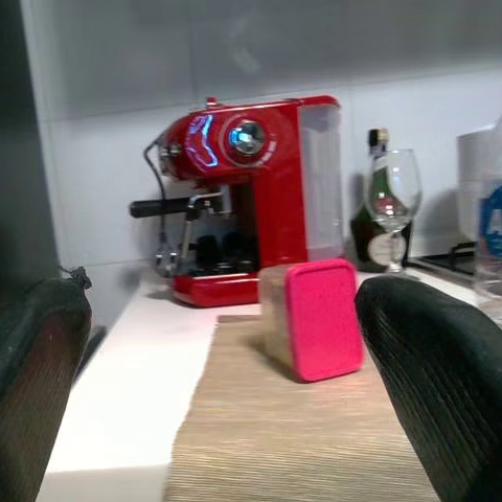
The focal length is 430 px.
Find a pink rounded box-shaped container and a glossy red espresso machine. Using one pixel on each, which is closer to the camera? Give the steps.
Pink rounded box-shaped container: pixel (315, 319), depth ≈ 32.6 cm
Glossy red espresso machine: pixel (256, 195), depth ≈ 57.4 cm
Comparison: 32.6 < 57.4
Closer: pink rounded box-shaped container
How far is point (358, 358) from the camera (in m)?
0.33
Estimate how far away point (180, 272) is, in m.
0.64
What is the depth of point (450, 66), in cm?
79.3
